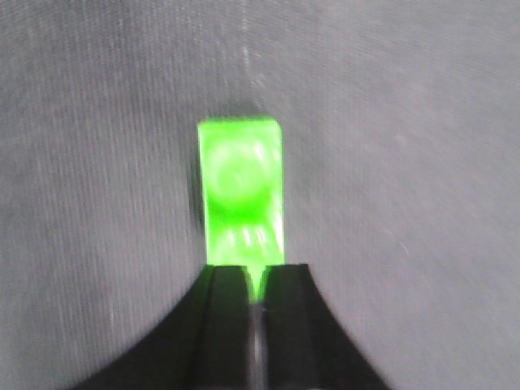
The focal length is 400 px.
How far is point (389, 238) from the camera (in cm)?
19.2
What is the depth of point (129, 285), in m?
0.199
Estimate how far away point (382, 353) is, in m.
0.208
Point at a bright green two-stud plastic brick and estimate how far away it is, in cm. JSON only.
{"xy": [240, 148], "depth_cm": 15.1}
